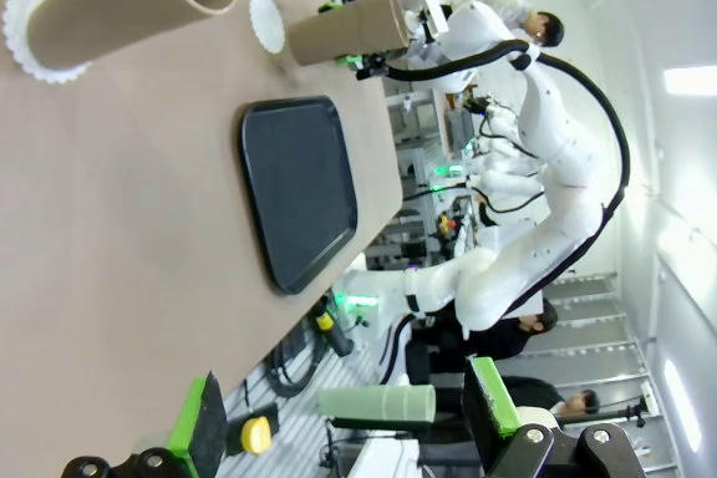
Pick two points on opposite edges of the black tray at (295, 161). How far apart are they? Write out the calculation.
True size ≈ 26.2 cm
Opposite edges: (282, 100), (319, 272)
Size in the image = √((319 − 282)² + (272 − 100)²) = 176 px
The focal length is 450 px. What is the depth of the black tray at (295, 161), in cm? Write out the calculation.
Distance = focal length × true size / size in the image = 450 × 26.2 / 176 = 67.0 cm
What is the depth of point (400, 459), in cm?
122.8
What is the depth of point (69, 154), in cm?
32.2
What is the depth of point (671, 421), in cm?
270.7
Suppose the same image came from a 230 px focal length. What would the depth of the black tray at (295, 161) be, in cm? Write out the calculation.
Distance = focal length × true size / size in the image = 230 × 26.2 / 176 = 34.2 cm
